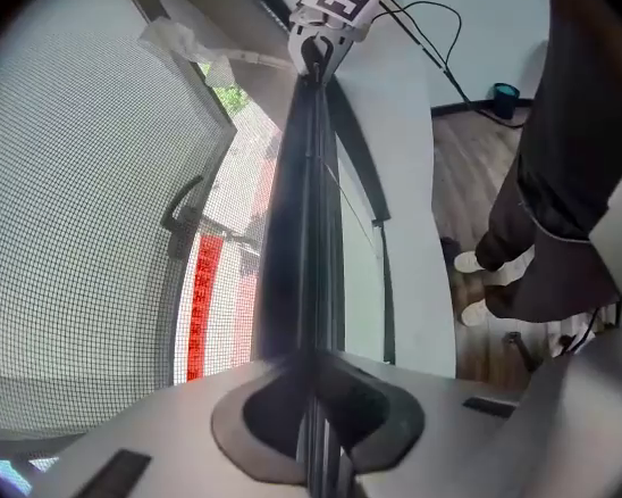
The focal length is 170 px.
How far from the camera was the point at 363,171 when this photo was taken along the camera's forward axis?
2.346 ft

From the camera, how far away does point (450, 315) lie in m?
0.678

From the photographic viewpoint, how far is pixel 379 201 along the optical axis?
881 millimetres

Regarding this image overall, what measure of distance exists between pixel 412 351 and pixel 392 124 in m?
0.999

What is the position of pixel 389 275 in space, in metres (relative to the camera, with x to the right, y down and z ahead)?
(0.444, 0.146, 0.903)

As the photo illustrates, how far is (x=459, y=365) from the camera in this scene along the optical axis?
1.899 ft

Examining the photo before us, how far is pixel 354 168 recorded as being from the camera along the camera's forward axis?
0.708 metres

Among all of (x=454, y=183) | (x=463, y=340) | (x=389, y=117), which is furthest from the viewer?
(x=454, y=183)

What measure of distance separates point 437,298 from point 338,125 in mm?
904

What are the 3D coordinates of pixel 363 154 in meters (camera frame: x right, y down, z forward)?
(0.210, -0.386, 0.637)

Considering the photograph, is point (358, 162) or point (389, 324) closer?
point (358, 162)

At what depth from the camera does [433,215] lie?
90.0cm

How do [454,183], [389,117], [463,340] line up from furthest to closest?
[454,183], [463,340], [389,117]

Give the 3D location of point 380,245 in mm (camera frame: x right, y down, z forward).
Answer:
(411, -27, 968)

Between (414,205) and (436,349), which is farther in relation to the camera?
(414,205)

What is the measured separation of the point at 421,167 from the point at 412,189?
140 millimetres

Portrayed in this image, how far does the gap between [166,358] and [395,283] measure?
0.985 meters

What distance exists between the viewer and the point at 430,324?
2.324 feet

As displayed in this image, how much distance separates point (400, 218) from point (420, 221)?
0.408 ft

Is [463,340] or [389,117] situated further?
[463,340]

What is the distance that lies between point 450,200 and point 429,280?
22.25 inches

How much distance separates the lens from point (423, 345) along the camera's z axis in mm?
684

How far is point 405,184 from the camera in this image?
752mm
